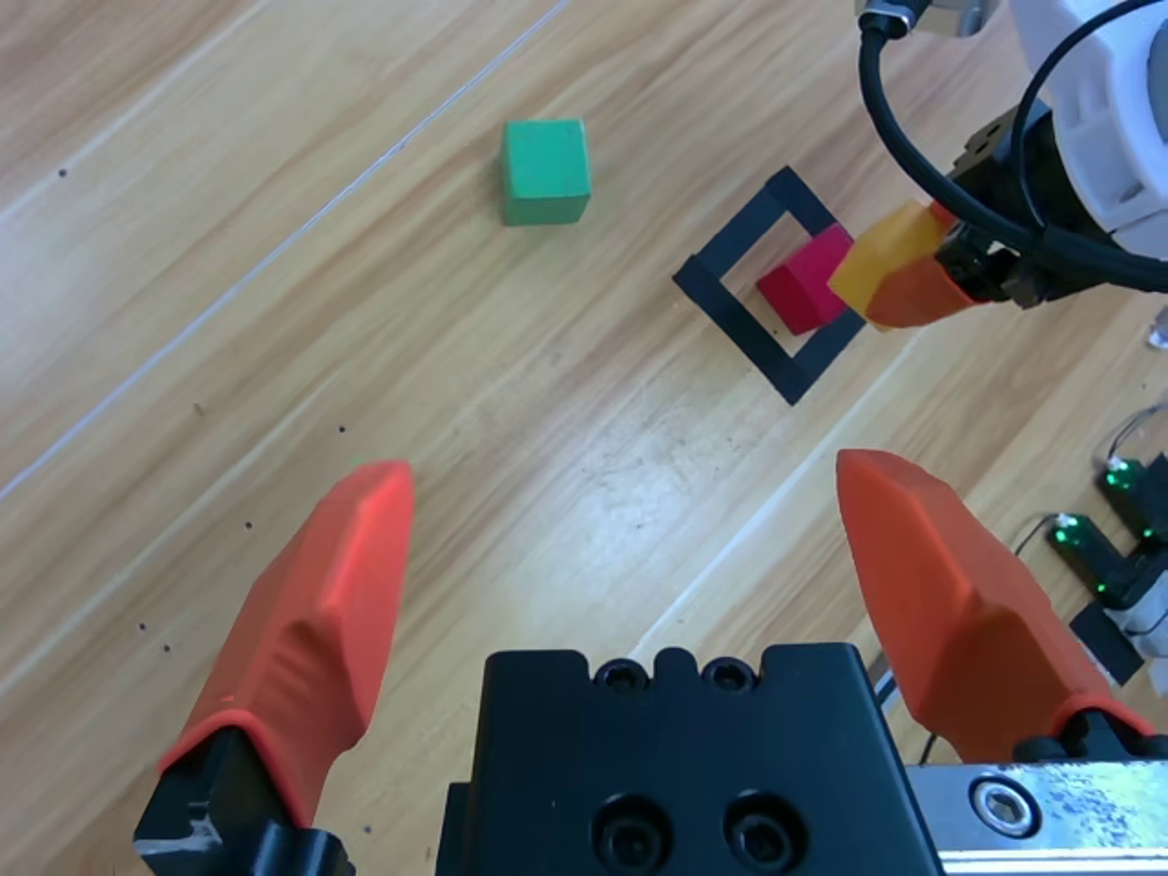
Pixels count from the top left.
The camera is 0.390 m above the table.
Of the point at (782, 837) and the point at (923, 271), the point at (782, 837) is higher.
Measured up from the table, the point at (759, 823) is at 0.332 m.
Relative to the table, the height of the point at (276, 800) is 0.298 m.
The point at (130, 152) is 0.000 m above the table.
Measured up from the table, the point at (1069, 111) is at 0.207 m.
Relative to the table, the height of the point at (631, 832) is 0.329 m.
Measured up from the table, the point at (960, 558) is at 0.305 m.
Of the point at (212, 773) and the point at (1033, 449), the point at (212, 773) is higher.
